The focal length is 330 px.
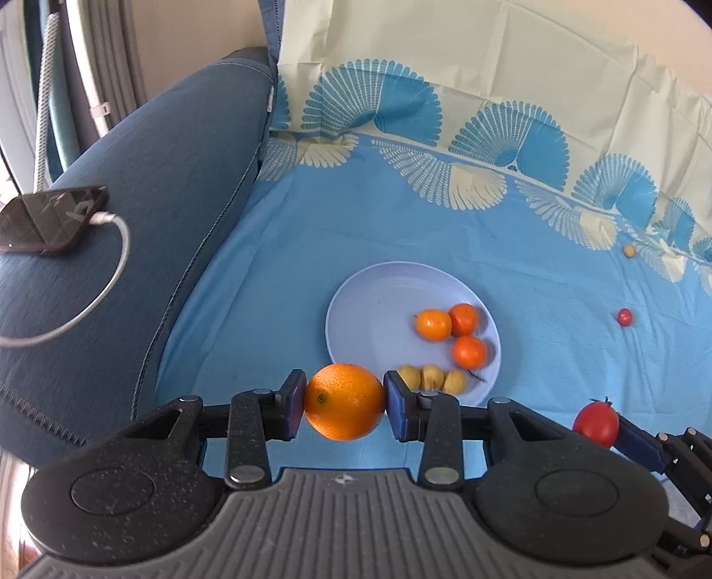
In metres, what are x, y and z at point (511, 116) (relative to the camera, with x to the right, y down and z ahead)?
(0.310, -0.345, 0.505)

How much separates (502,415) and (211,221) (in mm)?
392

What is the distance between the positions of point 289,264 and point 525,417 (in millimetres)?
357

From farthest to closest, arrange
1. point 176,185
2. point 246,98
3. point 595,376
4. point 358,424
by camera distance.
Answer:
1. point 246,98
2. point 595,376
3. point 176,185
4. point 358,424

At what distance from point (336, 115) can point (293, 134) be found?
8.7 cm

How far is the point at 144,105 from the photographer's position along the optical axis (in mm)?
356

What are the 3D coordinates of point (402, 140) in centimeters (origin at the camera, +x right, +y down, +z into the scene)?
(10.1, -29.3, 56.2)

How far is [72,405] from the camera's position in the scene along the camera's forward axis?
0.557ft

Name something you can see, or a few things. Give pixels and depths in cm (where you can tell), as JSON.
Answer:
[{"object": "dark blue cushion", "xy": [134, 214], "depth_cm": 25.1}, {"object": "lilac plate", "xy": [370, 312], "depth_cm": 37.0}, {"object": "small red fruit", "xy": [624, 317], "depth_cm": 39.8}, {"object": "tomato", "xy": [596, 423], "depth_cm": 13.1}, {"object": "phone", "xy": [49, 218]}, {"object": "small yellow fruit", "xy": [629, 250], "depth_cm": 49.8}]

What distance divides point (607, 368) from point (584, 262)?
0.208m

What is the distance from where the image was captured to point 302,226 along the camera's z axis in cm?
44.4

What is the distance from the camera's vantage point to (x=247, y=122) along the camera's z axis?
446 mm

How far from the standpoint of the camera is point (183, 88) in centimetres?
39.3

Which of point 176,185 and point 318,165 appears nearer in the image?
point 176,185

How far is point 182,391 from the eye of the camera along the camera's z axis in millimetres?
295

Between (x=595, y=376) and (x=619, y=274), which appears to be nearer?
(x=595, y=376)

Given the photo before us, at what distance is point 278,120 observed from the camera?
0.530 m

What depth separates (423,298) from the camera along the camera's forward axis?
390 millimetres
